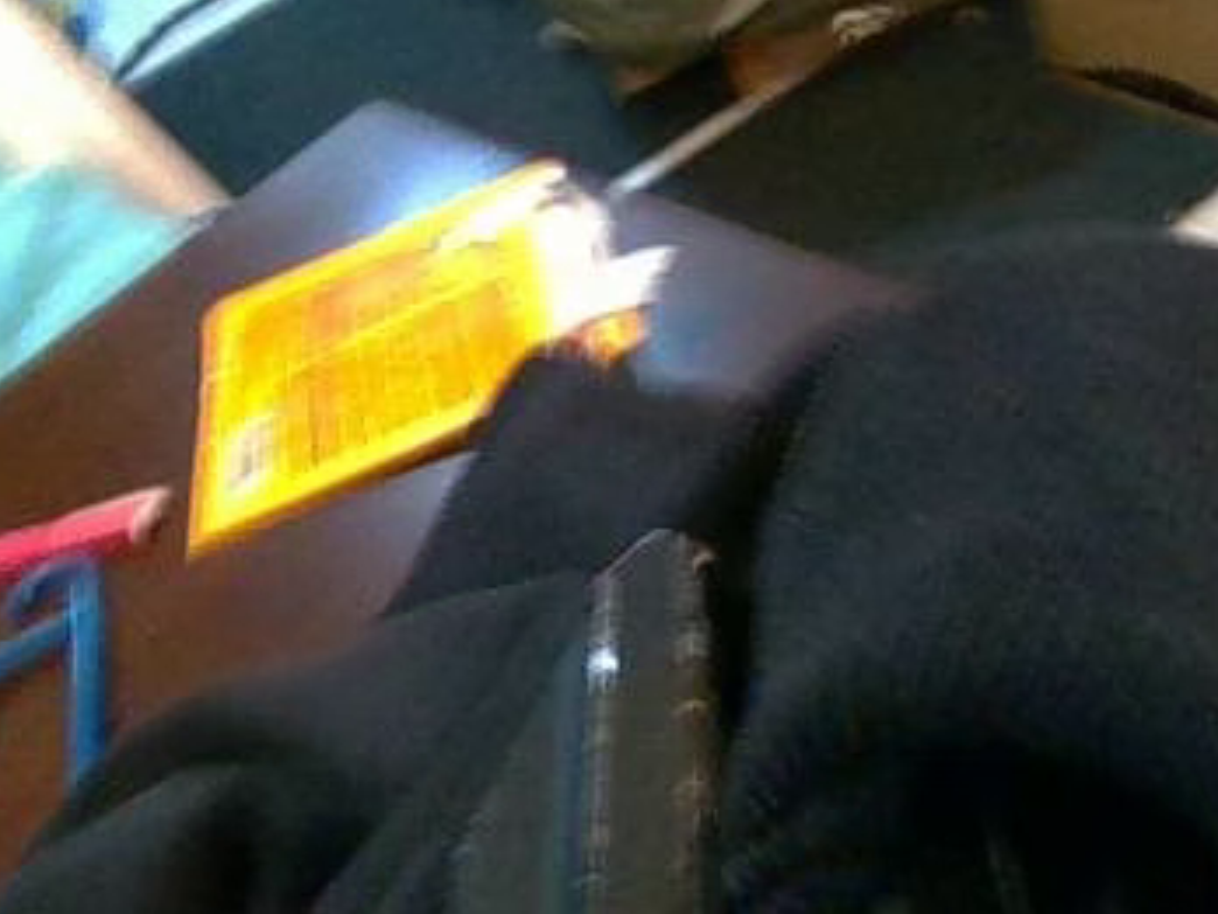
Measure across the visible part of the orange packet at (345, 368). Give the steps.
Physical size ≈ 15.1 cm
Edge pixels: (198, 434), (614, 249)
Size in the image = √((614 − 198)² + (434 − 249)²) = 455 px
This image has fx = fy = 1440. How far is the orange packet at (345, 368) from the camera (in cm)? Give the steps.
Depth = focal length × physical size ÷ size in the image = 1440 × 15.1 ÷ 455 = 47.8 cm
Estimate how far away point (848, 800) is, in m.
0.07
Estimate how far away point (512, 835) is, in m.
0.07
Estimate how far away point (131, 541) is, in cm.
44.2
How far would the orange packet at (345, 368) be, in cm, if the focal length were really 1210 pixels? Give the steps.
Depth = focal length × physical size ÷ size in the image = 1210 × 15.1 ÷ 455 = 40.2 cm
